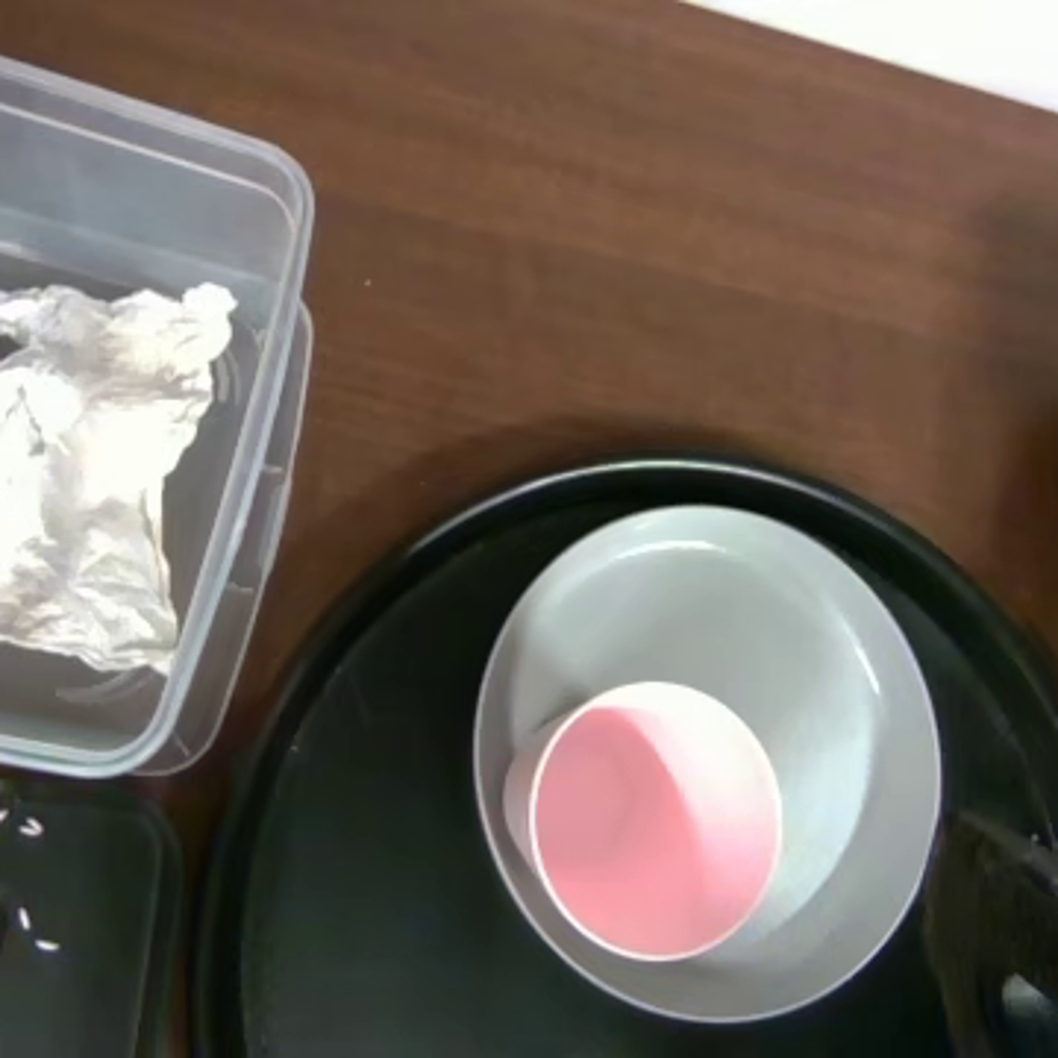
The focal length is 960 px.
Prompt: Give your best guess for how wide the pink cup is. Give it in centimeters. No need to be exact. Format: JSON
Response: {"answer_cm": 10}

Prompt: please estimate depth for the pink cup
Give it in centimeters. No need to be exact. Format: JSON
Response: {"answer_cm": 36}

